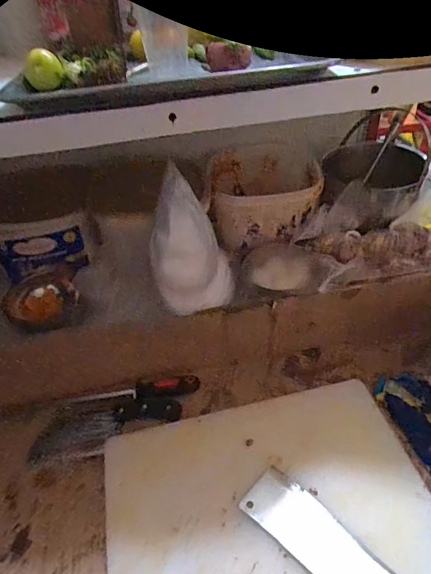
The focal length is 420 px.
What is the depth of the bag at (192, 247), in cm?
64.2
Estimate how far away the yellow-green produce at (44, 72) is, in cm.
49.3
